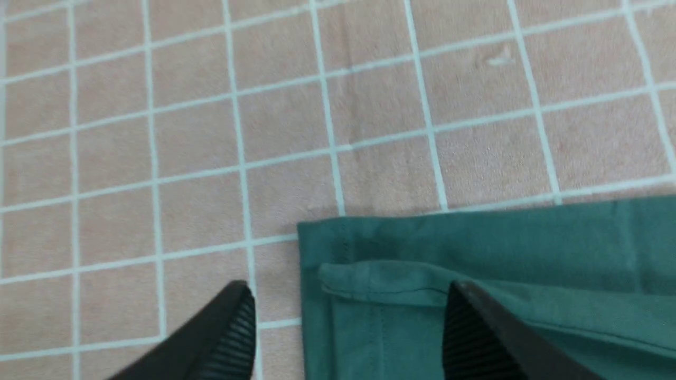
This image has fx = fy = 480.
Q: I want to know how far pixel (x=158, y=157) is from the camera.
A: In camera coordinates, pixel (x=158, y=157) has a depth of 10.0 inches.
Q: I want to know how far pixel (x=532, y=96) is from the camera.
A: In camera coordinates, pixel (x=532, y=96) has a depth of 8.6 inches.
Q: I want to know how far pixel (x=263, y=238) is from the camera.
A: In camera coordinates, pixel (x=263, y=238) has a depth of 9.2 inches.
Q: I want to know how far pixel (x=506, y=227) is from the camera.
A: In camera coordinates, pixel (x=506, y=227) has a depth of 8.2 inches.
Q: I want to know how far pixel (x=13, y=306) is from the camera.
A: In camera coordinates, pixel (x=13, y=306) has a depth of 10.0 inches.
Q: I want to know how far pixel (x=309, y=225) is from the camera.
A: In camera coordinates, pixel (x=309, y=225) has a depth of 9.0 inches.
